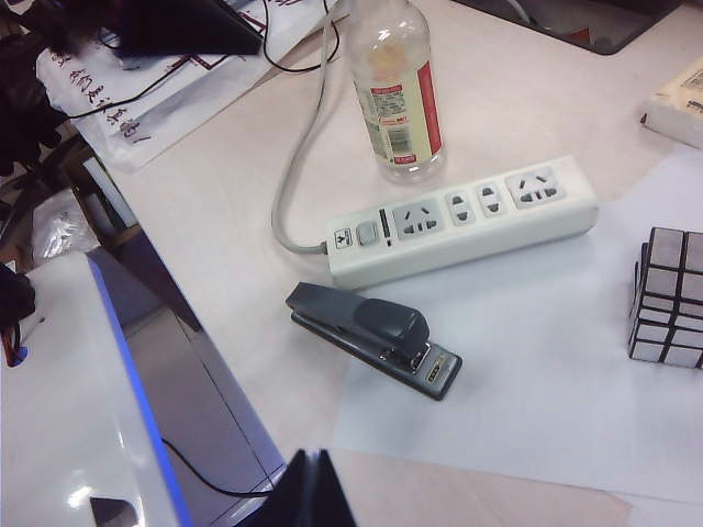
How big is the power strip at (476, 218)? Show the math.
Real size ≈ 19.4 cm
Opposite edges: (329, 256), (592, 190)
Size in pixels = √((592 - 329)² + (256 - 190)²) = 271 px
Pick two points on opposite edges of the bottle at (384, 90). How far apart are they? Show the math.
Real size ≈ 5.8 cm
Opposite edges: (357, 94), (432, 85)
Size in pixels = √((432 - 357)² + (94 - 85)²) = 76 px
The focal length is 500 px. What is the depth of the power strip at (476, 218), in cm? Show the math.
Distance from the camera = focal length · real size / size in pixels = 500 · 19.4 / 271 = 35.8 cm
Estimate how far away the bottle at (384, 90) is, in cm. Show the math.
Distance from the camera = focal length · real size / size in pixels = 500 · 5.8 / 76 = 38.2 cm
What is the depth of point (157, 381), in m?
1.283
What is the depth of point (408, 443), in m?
0.316
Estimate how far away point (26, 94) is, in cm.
132.7
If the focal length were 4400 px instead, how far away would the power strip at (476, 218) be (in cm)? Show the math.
Distance from the camera = focal length · real size / size in pixels = 4400 · 19.4 / 271 = 315.0 cm
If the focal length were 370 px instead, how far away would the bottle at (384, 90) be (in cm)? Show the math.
Distance from the camera = focal length · real size / size in pixels = 370 · 5.8 / 76 = 28.2 cm
